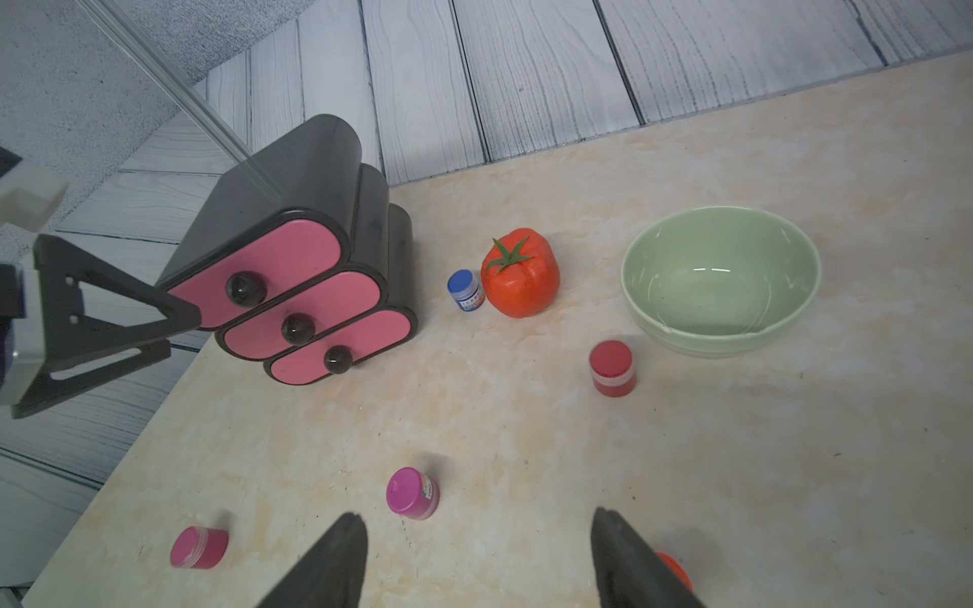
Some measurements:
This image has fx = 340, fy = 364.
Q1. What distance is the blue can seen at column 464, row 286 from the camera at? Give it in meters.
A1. 0.368 meters from the camera.

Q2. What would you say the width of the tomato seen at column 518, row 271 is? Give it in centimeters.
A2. I'd estimate 7.0 centimeters.

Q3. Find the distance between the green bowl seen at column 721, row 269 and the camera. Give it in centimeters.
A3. About 27.1 centimeters.

